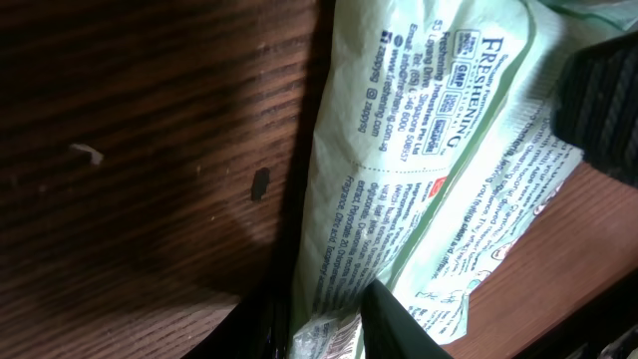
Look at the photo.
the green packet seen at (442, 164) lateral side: right
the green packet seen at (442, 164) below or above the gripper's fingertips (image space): above
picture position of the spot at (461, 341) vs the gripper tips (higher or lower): lower
